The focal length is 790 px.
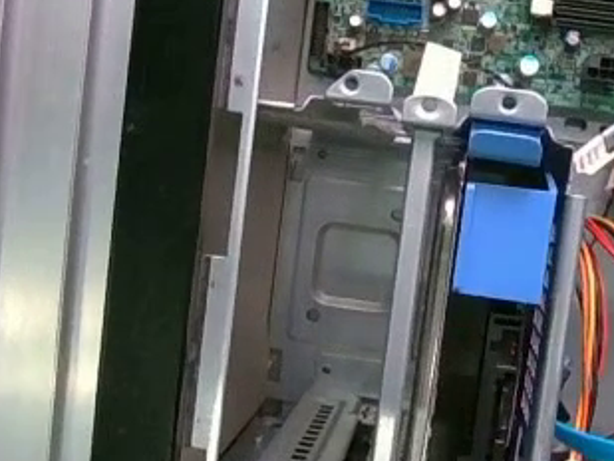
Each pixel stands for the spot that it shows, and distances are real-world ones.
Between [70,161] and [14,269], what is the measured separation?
0.183 ft

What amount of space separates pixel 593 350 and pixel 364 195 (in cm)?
12.1

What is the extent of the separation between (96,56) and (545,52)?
195 millimetres

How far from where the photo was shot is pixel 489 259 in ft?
0.59

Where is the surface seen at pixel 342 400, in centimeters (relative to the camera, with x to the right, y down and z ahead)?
(1.6, 7.2, 33.6)

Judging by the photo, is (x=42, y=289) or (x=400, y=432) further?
(x=42, y=289)

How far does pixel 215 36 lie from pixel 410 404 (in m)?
0.10

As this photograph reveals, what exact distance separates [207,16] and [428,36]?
0.534ft

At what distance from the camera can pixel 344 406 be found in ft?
1.07

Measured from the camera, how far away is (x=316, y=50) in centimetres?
32.1

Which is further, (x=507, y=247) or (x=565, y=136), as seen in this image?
(x=565, y=136)

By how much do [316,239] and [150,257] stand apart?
0.17 m

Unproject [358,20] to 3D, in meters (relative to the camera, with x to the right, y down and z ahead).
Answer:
(0.021, -0.083, 0.310)

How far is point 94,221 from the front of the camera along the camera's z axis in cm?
36.7

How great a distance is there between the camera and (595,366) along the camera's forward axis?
0.858 feet

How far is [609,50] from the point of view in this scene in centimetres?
30.1

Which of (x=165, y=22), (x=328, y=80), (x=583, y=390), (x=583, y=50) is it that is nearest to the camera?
(x=165, y=22)

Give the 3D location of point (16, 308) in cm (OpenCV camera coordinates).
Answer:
(-13.0, 3.6, 37.7)

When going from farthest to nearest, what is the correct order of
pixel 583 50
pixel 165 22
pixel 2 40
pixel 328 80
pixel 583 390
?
pixel 2 40 > pixel 328 80 > pixel 583 50 > pixel 583 390 > pixel 165 22

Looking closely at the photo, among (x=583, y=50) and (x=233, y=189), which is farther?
(x=583, y=50)

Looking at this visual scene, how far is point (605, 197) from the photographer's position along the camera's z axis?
315 millimetres

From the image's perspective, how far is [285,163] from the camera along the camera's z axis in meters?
0.34

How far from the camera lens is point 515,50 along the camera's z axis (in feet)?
1.01
